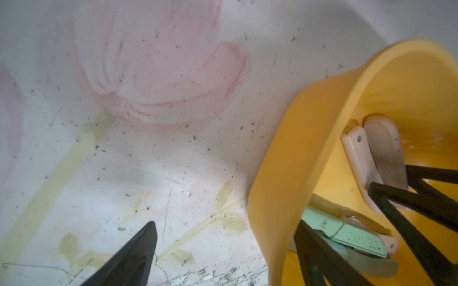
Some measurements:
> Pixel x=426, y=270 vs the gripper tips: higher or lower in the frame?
lower
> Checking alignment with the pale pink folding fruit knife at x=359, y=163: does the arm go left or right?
right
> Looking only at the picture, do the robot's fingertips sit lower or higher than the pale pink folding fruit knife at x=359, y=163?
lower
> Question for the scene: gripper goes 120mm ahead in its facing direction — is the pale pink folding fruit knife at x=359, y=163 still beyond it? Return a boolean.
false
